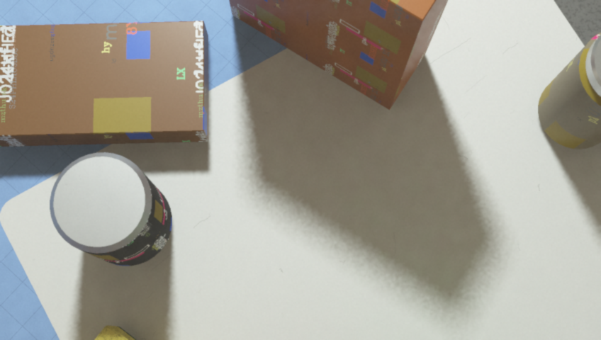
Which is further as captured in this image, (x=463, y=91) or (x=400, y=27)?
(x=463, y=91)

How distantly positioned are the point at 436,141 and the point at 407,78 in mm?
61

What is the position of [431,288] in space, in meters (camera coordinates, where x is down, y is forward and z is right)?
(0.099, 0.715, 0.109)

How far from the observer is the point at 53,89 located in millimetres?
711

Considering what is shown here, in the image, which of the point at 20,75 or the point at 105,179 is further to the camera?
the point at 20,75

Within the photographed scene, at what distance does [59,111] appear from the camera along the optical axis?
707mm

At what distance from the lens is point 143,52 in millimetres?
717

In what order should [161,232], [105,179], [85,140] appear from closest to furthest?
1. [105,179]
2. [161,232]
3. [85,140]

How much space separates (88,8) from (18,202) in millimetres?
183

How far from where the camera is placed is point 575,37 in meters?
0.759

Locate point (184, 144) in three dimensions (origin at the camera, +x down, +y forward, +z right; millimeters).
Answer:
(-22, 740, -100)

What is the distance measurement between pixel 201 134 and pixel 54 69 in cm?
13.3

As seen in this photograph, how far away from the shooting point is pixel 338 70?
2.390 ft

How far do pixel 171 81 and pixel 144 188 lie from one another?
0.415ft

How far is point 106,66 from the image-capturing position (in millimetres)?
715

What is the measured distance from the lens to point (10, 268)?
719 millimetres

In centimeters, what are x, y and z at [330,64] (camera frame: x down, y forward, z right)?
(-8.9, 72.7, 2.5)

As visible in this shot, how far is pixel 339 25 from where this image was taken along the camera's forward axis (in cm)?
63.2

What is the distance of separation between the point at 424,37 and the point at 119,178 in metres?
0.245

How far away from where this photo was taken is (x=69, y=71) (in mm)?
714

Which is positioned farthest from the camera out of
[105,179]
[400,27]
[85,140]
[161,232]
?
[85,140]

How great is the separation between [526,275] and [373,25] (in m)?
0.263

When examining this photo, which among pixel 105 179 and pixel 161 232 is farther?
pixel 161 232
